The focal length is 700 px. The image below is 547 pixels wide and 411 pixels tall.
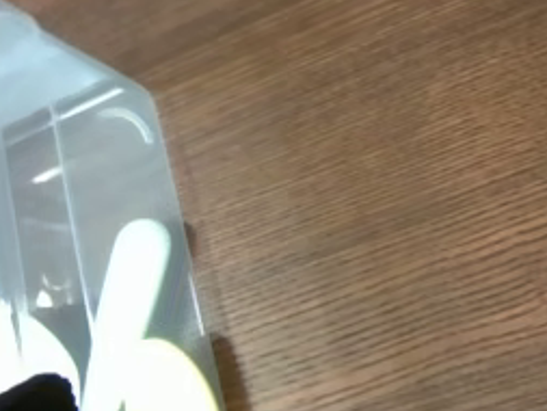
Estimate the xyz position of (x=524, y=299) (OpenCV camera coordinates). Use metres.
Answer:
(0.080, 0.031, 0.216)

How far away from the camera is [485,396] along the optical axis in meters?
0.22

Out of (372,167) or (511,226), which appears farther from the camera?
(372,167)

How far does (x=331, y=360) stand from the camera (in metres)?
0.24

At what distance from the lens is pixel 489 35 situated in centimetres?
23.5

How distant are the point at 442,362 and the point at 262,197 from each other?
9.0cm

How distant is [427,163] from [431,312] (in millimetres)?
51

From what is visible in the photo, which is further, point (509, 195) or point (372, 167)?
point (372, 167)

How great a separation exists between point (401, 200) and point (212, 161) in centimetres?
7.9

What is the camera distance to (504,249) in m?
0.22

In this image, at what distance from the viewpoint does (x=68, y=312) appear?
300mm

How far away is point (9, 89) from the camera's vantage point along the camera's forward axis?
29.3 cm

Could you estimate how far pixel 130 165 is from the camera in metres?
0.30

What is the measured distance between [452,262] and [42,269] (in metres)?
0.17

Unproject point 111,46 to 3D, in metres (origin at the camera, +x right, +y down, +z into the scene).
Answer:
(-0.067, -0.068, 0.315)

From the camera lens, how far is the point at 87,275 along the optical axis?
11.75 inches

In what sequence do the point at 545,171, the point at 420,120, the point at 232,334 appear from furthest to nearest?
1. the point at 232,334
2. the point at 420,120
3. the point at 545,171

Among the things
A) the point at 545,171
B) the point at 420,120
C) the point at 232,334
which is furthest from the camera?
the point at 232,334

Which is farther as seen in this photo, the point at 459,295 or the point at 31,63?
the point at 31,63

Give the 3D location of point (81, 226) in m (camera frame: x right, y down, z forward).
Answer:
(-0.074, 0.008, 0.304)

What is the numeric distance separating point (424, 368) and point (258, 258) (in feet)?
0.24

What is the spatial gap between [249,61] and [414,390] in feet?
0.46

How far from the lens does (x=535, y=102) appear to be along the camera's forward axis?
22.4 centimetres
